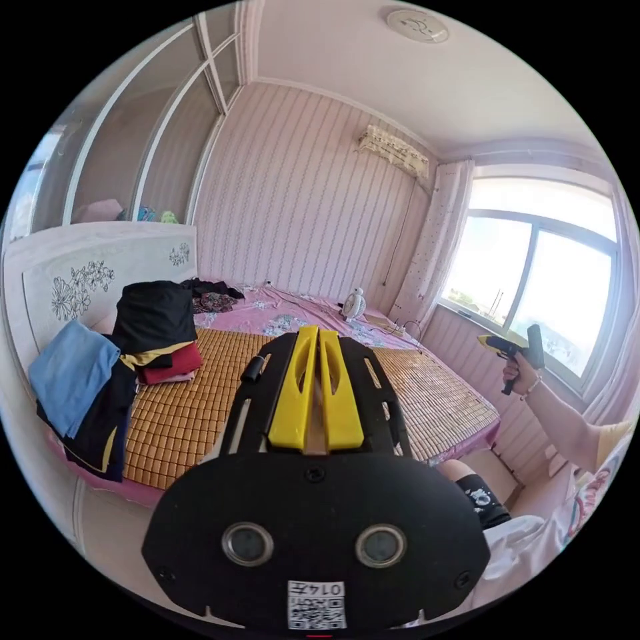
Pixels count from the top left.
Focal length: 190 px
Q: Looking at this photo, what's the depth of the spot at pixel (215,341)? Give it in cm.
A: 82cm.
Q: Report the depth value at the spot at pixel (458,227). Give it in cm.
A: 170cm.
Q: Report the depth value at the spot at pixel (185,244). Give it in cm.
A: 136cm.
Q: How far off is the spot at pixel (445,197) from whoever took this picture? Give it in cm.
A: 177cm.
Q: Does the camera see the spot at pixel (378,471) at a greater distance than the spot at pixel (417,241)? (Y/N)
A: N.
